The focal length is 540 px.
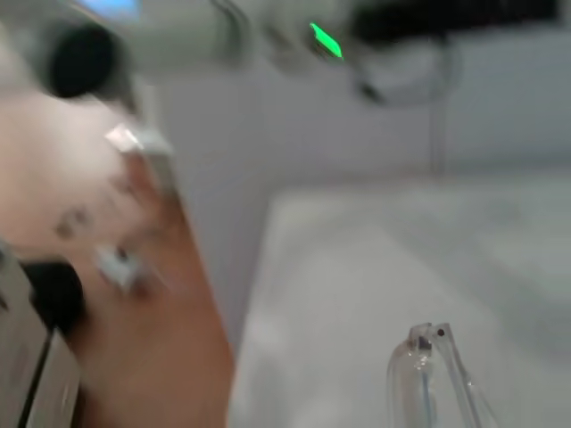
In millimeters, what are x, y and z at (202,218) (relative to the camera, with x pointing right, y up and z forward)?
(-145, -4, 871)

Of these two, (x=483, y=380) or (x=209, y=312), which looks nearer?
(x=483, y=380)

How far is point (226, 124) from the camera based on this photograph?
2.549 feet

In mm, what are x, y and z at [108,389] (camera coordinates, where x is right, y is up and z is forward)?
(-532, -503, 1582)

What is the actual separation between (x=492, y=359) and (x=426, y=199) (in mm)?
289

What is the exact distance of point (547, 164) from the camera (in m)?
0.769

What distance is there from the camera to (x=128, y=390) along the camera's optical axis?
157.1 cm

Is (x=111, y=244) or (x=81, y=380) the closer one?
(x=81, y=380)

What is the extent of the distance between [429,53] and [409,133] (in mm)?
111

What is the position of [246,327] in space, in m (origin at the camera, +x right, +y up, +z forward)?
(-0.047, -0.117, 0.568)

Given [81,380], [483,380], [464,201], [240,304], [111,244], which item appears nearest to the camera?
[483,380]

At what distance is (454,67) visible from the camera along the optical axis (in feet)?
2.325

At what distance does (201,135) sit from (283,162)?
12.6cm

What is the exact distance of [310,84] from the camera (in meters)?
0.735

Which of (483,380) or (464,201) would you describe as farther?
(464,201)

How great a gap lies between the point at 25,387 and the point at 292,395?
997mm

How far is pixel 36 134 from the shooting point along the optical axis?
10.336 ft

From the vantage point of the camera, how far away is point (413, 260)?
626 millimetres

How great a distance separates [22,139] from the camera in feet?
10.219

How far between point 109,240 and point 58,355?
31.37 inches

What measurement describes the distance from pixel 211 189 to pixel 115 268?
4.323ft

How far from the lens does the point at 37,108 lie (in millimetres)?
3473

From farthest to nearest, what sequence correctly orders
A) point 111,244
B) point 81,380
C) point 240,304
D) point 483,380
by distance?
1. point 111,244
2. point 81,380
3. point 240,304
4. point 483,380
